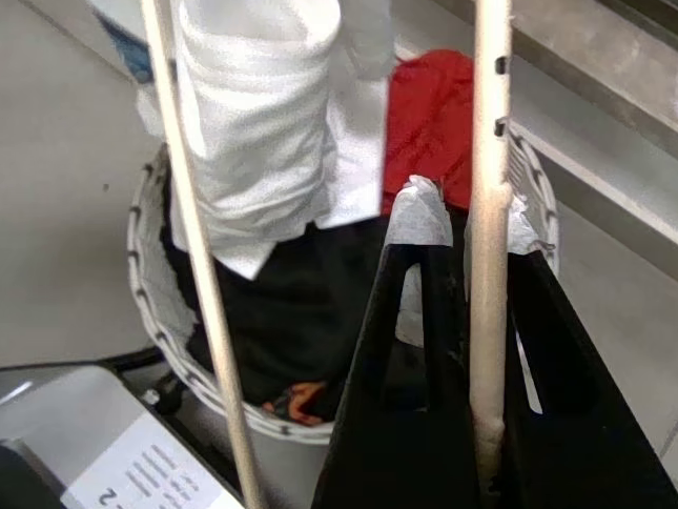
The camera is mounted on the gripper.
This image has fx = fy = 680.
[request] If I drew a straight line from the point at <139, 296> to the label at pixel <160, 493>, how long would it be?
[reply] approx. 6.7 inches
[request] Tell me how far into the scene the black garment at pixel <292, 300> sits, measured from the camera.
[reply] approx. 23.6 inches
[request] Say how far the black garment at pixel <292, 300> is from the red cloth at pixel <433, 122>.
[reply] approx. 7.7 inches
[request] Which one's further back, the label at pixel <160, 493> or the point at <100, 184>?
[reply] the point at <100, 184>
